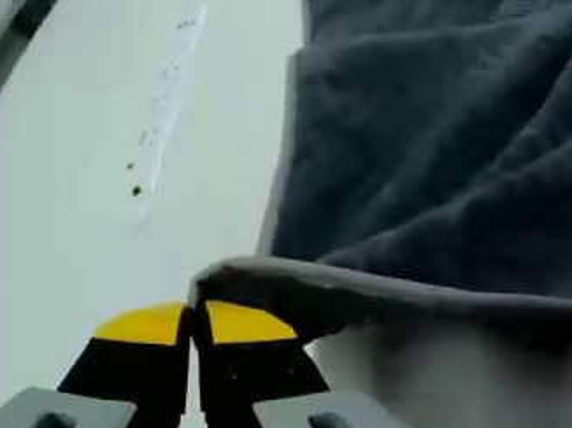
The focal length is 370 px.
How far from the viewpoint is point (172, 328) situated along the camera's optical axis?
0.291 feet

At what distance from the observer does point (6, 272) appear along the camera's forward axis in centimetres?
35.0

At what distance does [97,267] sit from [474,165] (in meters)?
0.300

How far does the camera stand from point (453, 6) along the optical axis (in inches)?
9.67

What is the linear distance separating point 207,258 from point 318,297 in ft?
0.509

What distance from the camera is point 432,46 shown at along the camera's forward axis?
0.739 ft

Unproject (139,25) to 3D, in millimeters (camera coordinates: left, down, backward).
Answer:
(203, -269, -455)

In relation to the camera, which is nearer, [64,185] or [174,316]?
[174,316]

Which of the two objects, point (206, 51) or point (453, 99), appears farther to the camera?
point (206, 51)

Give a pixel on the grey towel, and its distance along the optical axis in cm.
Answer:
(497, 106), 19.2 cm

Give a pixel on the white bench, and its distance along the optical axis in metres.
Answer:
[76,158], 0.380 metres

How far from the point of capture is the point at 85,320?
279 millimetres

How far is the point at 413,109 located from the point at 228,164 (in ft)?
0.479

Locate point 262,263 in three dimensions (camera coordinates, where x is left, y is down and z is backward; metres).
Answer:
(0.007, 0.016, -0.117)

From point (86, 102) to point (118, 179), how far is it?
17.7cm

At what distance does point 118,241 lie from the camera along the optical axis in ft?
0.988

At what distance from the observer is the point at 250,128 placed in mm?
295

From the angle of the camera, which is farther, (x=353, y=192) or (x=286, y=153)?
(x=286, y=153)

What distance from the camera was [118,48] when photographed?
451 mm
